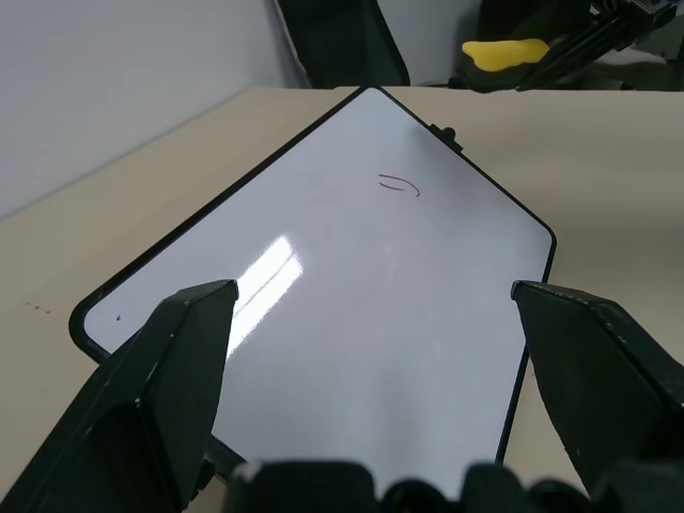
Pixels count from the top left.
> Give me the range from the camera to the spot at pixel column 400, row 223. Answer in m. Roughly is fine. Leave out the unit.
0.29
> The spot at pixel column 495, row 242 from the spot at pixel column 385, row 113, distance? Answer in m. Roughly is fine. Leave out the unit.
0.13
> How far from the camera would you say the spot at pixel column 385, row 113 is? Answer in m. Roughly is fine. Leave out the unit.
0.33
